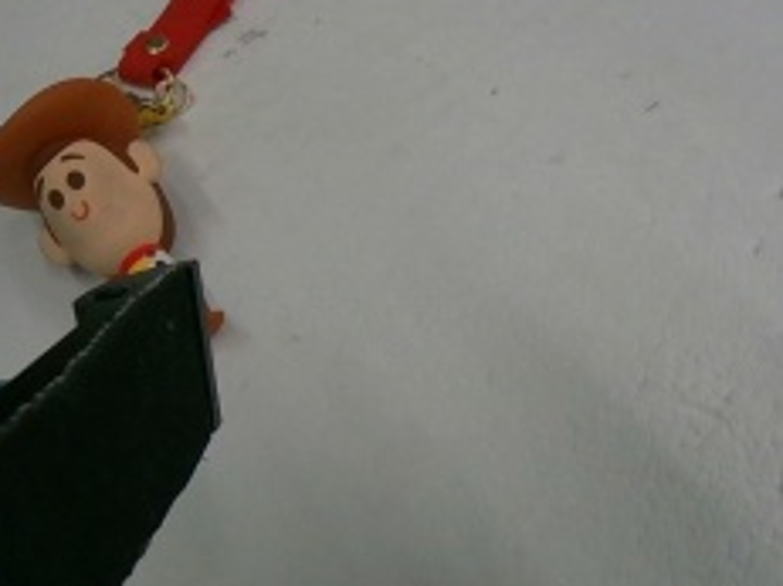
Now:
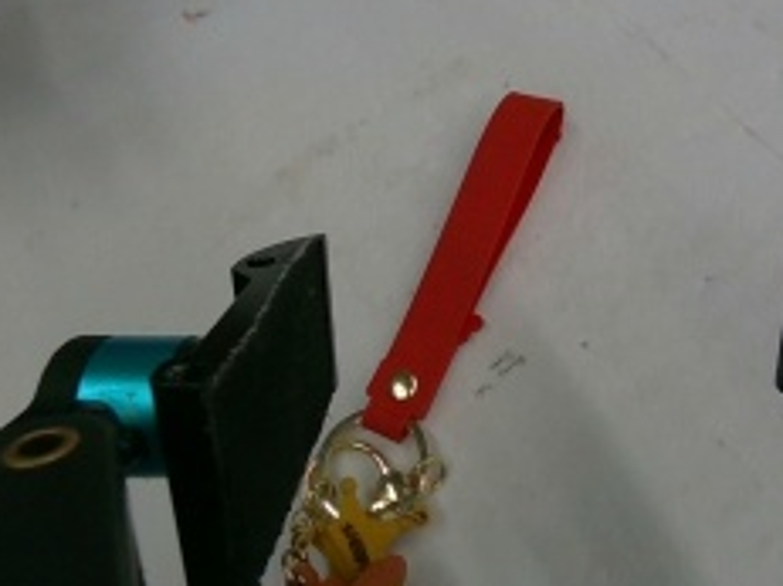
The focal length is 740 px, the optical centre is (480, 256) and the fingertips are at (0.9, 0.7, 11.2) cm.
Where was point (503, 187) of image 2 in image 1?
out of view
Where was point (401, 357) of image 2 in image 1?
[159, 29]
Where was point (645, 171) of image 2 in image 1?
out of view
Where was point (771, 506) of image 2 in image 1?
[453, 86]
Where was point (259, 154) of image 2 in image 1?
out of view
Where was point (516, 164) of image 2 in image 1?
out of view
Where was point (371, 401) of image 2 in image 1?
[126, 55]
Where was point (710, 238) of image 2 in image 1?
out of view
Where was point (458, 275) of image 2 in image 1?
out of view
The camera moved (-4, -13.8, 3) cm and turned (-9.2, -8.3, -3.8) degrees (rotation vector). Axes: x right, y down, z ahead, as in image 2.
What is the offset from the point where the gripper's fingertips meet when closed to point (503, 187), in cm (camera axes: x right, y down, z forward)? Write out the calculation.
Same point in image 1: out of view, so can't triangulate
Depth: about 20.7 cm
Right of the camera = (x - centre x) * depth / focal length = (503 - 480) * 20.7 / 740 = 0.6 cm
Down from the camera = (y - centre y) * depth / focal length = (187 - 256) * 20.7 / 740 = -1.9 cm
From the fingertips = (right, down, depth) - fingertips = (0.6, -1.9, 20.7) - (0.9, 0.7, 11.2) = (-0.3, -2.6, 9.5) cm
Is that point where the fingertips would close? no
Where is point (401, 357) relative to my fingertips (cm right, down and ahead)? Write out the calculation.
Same point in image 1: (159, 29)
Lens distortion: small
With the camera's turn undone = (159, 29) rotated by (9.2, 8.3, 3.8) degrees = (283, -112)
Disparity in y = -112 - 357 = -469 px
Pixels from centre = -112 - 256 = -368 px
Depth = (focal length * move down - pixels from centre * move ahead) / disparity = (740 * (-13.8) - (-368) * 3) / (-469) = (-10212 - (-1104)) / (-469) = -9108 / (-469) = 19.4 cm
Right of the camera = (x - centre x) * depth / focal length = (401 - 480) * 19.4 / 740 = -2.1 cm
Down from the camera = (y - centre y) * depth / focal length = (357 - 256) * 19.4 / 740 = 2.6 cm
From the fingertips = (right, down, depth) - fingertips = (-2.1, 2.6, 19.4) - (0.9, 0.7, 11.2) = (-3.0, 1.9, 8.2) cm
Is that point where the fingertips would close? no
